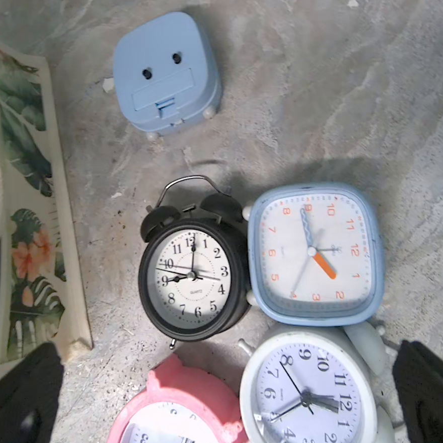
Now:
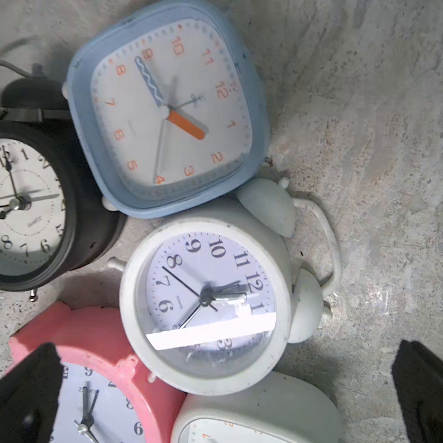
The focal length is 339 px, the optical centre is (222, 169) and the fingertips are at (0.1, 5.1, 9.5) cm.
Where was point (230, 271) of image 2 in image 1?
[328, 385]
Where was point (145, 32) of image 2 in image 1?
[311, 194]
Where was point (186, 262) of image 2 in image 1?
[295, 364]
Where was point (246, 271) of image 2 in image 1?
[341, 391]
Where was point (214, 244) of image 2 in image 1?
[321, 359]
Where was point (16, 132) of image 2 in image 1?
[211, 230]
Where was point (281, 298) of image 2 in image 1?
[369, 423]
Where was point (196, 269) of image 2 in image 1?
[301, 373]
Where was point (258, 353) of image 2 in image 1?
out of view
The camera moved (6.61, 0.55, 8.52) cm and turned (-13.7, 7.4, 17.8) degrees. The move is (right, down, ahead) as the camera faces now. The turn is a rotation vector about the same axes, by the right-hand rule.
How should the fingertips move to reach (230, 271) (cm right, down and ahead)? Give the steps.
Match in image 1: (328, 385)
Lens distortion: small
Corrected for the turn = (328, 385) rotated by (13.7, -7.4, -17.8) degrees = (315, 251)
Disparity in x = 315 − 230 = 85 px
Pixels from centre = 315 − 222 = 93 px
Depth = (focal length × move right − pixels from centre × move ahead) ÷ disparity = (339 × 6.61 − 93 × 8.52) ÷ 85 = (2240.79 − 792.36) ÷ 85 = 1448.43 ÷ 85 = 17.0 cm
Right of the camera ≈ 0.4 cm
Down from the camera ≈ 4.8 cm
From the fingertips = (right, down, depth) − fingertips = (0.4, 4.8, 17.0) − (0.1, 5.1, 9.5) = (0.3, -0.3, 7.5) cm
Is that point where the fingertips would close? no
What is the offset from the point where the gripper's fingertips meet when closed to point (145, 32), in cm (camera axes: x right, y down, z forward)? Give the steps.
Match in image 1: (311, 194)
Lens distortion: small
Corrected for the turn = (311, 194) rotated by (13.7, -7.4, -17.8) degrees = (258, 92)
Disparity in x = 258 − 145 = 113 px
Pixels from centre = 258 − 222 = 36 px
Depth = (focal length × move right − pixels from centre × move ahead) ÷ disparity = (339 × 6.61 − 36 × 8.52) ÷ 113 = (2240.79 − 306.72) ÷ 113 = 1934.07 ÷ 113 = 17.1 cm
Right of the camera ≈ -3.9 cm
Down from the camera ≈ -6.4 cm
From the fingertips = (right, down, depth) − fingertips = (-3.9, -6.4, 17.1) − (0.1, 5.1, 9.5) = (-4.0, -11.5, 7.6) cm
Is that point where the fingertips would close? no
